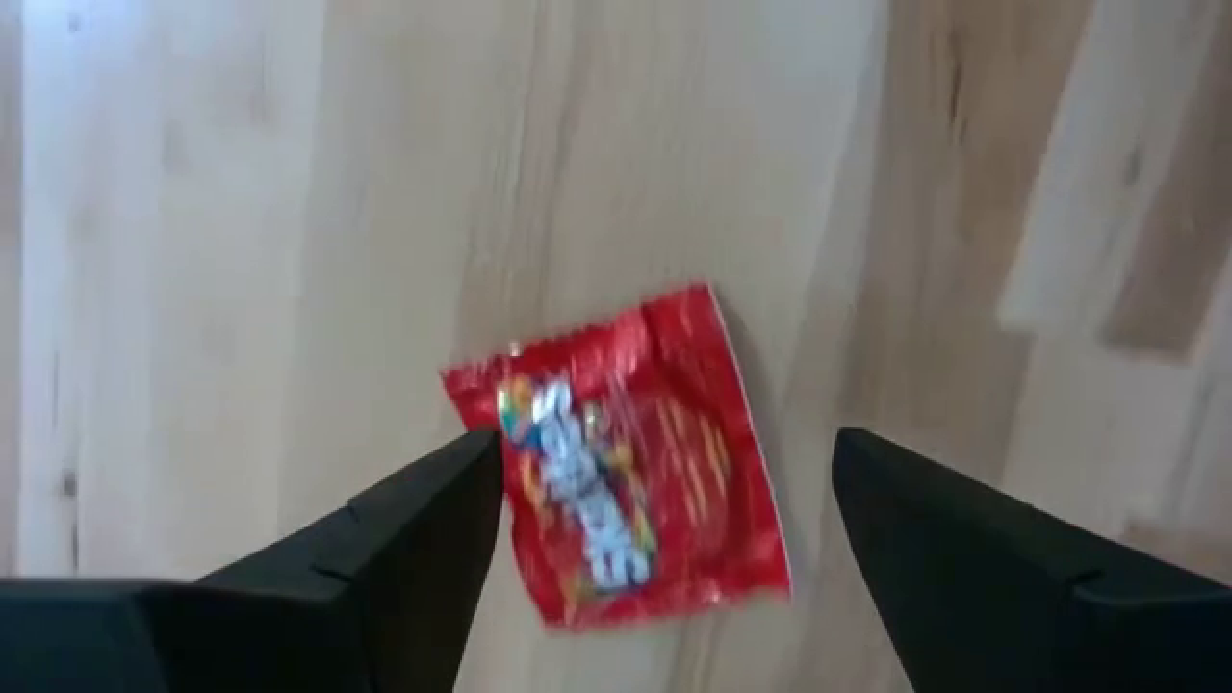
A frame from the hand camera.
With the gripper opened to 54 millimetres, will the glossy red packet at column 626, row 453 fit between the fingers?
No

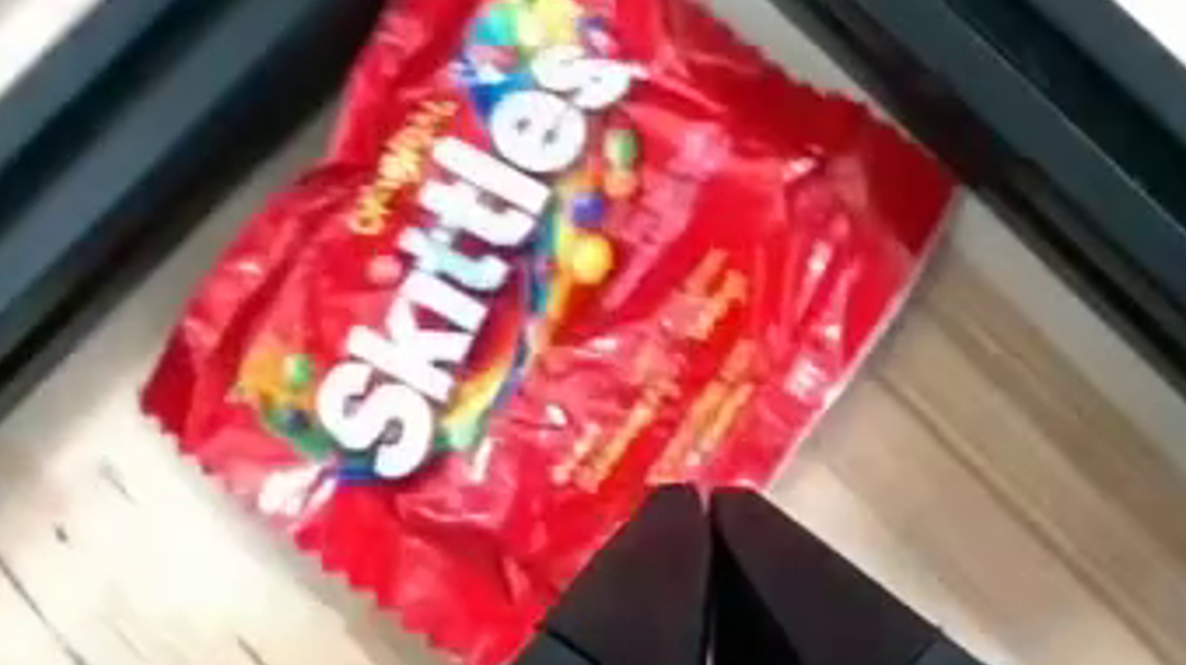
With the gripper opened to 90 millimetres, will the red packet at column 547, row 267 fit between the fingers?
Yes

